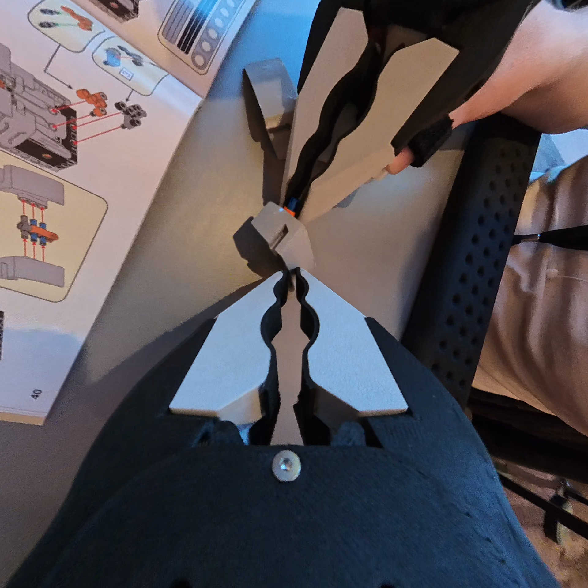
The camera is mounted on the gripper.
Prompt: how far away is the open instruction booklet near x=95, y=178 from the camera in this shot
Answer in mm.
Response: 111

Prompt: Which lies at the greater depth: pixel x=73, y=125 or the grey table near x=190, y=190?
Response: grey table near x=190, y=190

Prompt: For pixel x=55, y=253 and pixel x=435, y=217, which is farther from the camera?
Response: pixel x=435, y=217

Prompt: Any idea how far the open instruction booklet near x=95, y=178 is from the grey table near x=190, y=190, in mm?
Response: 43

Prompt: depth of pixel x=136, y=245
Answer in mm.
Response: 129

Prompt: depth from camera for pixel x=157, y=303
Answer in mm.
Response: 134

